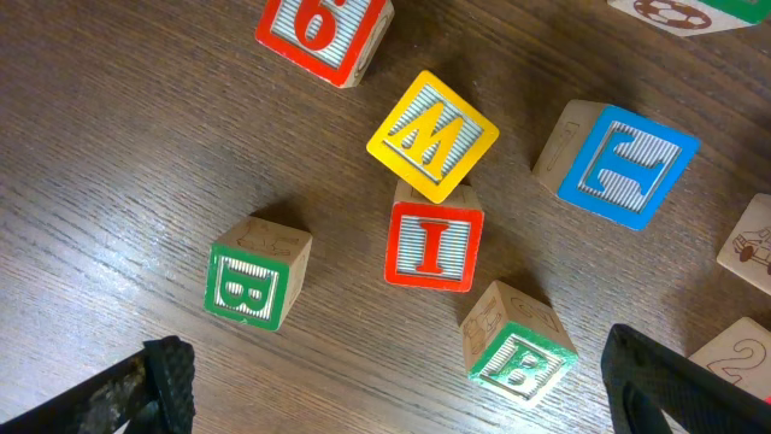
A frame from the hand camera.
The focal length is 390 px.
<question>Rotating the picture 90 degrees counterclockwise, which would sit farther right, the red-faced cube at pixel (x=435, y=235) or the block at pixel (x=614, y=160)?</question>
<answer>The red-faced cube.</answer>
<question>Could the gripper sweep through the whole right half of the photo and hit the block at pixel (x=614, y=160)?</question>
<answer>Yes.</answer>
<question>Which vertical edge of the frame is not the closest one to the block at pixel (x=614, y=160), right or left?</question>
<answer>Left.</answer>
